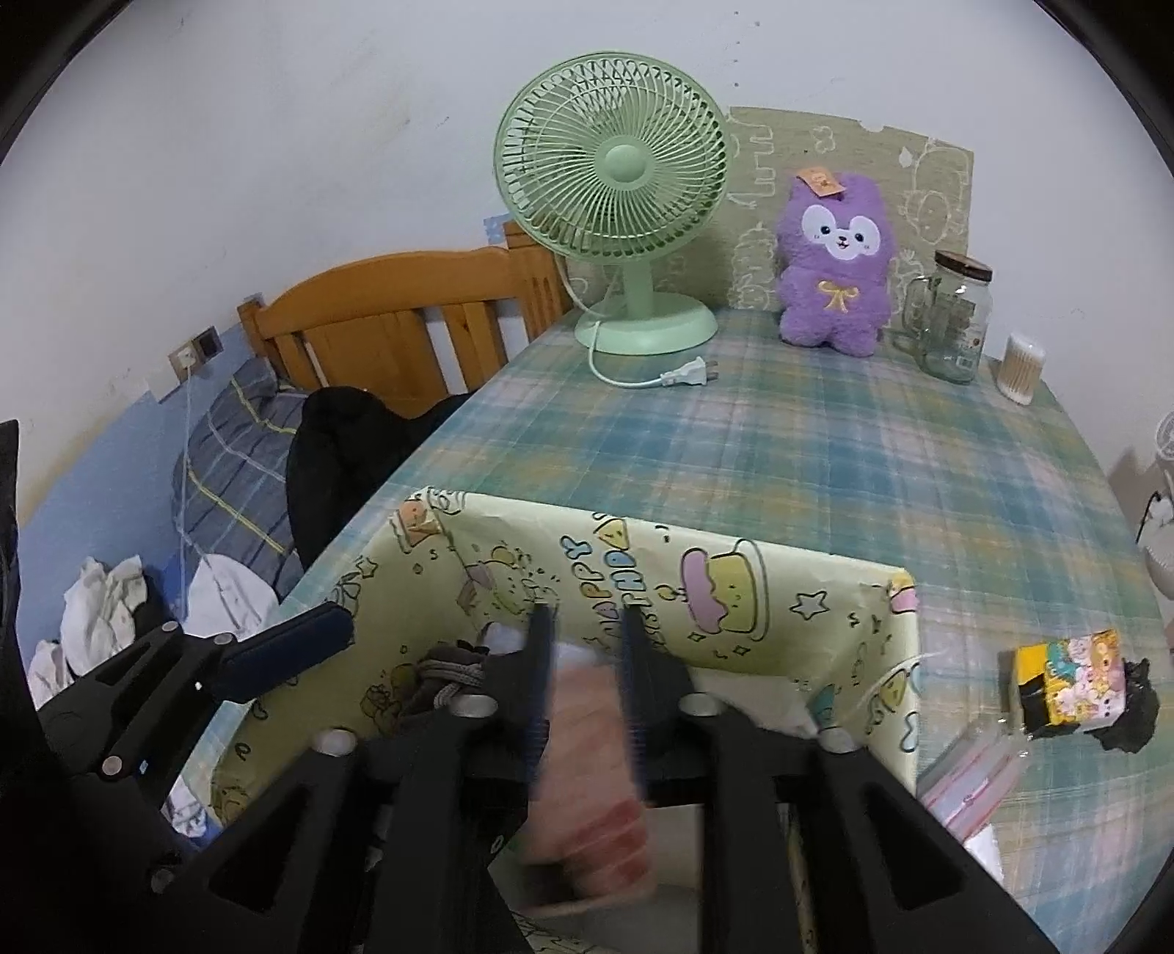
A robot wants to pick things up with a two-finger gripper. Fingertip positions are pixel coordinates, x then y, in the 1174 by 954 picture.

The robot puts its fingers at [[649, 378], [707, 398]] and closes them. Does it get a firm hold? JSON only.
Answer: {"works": false, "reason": "slips"}

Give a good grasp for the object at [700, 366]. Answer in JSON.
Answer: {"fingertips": [[662, 370], [718, 390]]}

